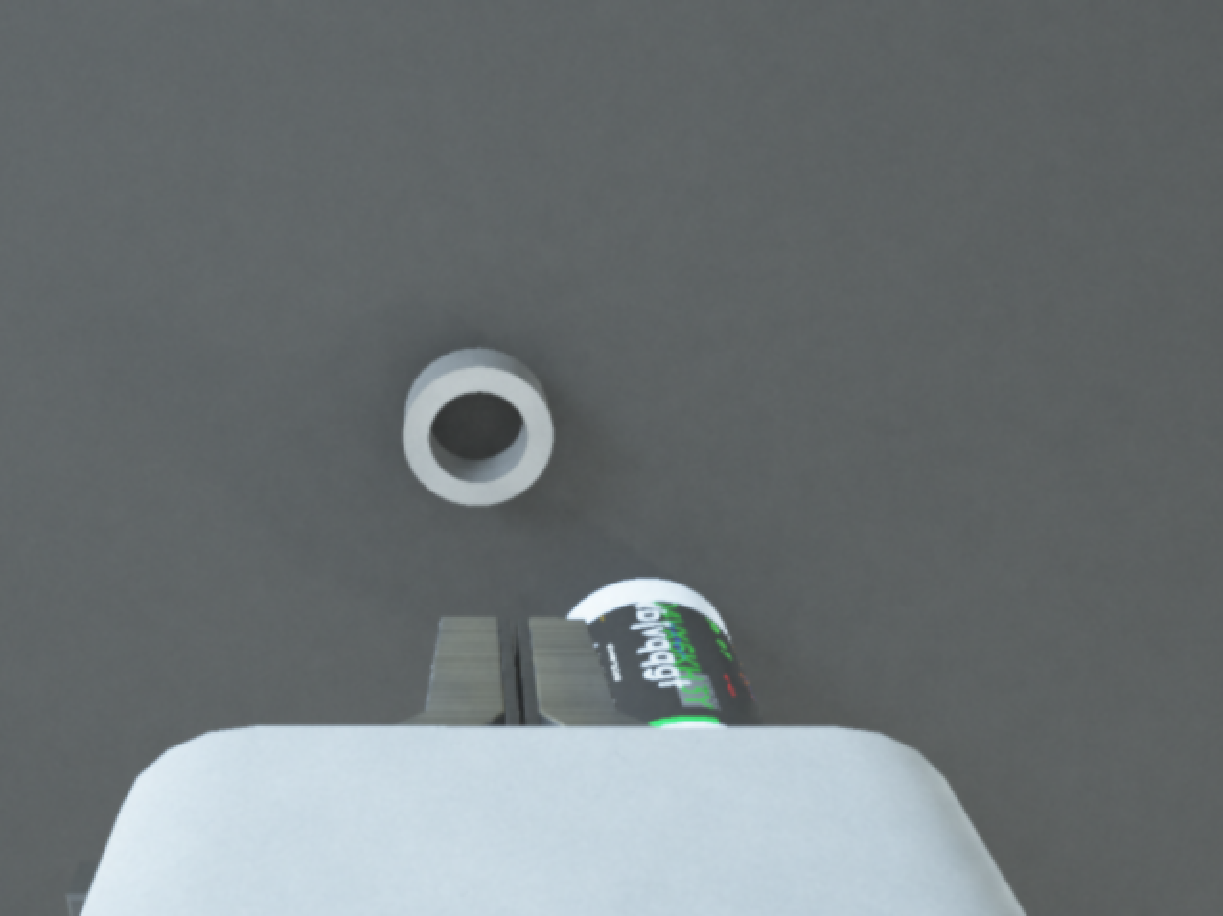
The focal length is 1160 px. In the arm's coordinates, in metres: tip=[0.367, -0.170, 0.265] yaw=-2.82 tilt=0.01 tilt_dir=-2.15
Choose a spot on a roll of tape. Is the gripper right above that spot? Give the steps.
Roll of tape: pixel (485, 472)
Going straight down, the gripper lands at: (475, 294)
Error right in the image ≈ 0.004 m
Error up in the image ≈ -0.058 m
Image right, in the arm's axes = (cos(yaw), sin(yaw)) = (cos(-2.82), sin(-2.82)) = (-0.949, -0.316)
Image up, in the arm's axes = (-sin(yaw), cos(yaw)) = (0.316, -0.949)
Move = error right * image right + error up * image up = 0.004 * (-0.949, -0.316) + (-0.058) * (0.316, -0.949) = (-0.022, 0.054) m
Goal = tip + move = (0.367, -0.170) + (-0.022, 0.054) = (0.345, -0.116) m
Distance to move = sqrt((-0.022)^2 + 0.054^2) = 0.058 m
Lined up (within 0.02 m)? 0.058 >= 0.02, so no
